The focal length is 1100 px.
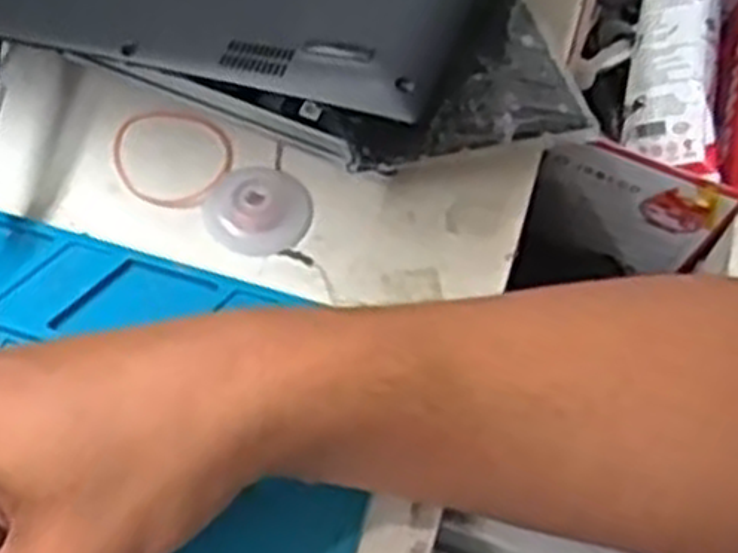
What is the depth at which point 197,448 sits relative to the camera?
1.025 feet

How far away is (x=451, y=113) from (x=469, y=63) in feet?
0.092

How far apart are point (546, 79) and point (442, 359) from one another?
0.577ft

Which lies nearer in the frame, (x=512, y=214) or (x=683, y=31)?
(x=512, y=214)

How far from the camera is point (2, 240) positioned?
0.444 metres

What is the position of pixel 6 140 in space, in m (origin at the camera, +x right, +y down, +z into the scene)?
(-0.161, -0.060, 0.477)

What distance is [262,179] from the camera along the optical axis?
467 mm

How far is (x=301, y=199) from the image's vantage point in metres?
0.468

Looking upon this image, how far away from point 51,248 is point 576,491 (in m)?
0.226

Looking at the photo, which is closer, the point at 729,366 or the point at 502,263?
the point at 729,366

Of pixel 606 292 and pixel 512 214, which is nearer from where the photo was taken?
pixel 606 292

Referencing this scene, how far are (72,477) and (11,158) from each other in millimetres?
212

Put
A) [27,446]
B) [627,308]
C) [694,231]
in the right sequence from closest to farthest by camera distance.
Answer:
[27,446] < [627,308] < [694,231]

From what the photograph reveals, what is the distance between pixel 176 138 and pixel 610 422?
0.767ft

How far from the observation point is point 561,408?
1.144 feet

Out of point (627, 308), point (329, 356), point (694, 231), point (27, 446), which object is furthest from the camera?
point (694, 231)

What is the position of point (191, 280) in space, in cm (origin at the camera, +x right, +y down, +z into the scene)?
(-7.2, 0.1, 44.1)

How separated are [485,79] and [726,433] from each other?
0.181 m

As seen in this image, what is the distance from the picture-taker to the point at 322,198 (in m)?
0.475

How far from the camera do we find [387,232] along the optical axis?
1.533ft

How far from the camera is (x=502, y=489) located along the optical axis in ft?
1.170

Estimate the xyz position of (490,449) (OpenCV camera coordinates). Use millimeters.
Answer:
(37, 53, 347)

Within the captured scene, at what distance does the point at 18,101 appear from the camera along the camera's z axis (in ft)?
1.597
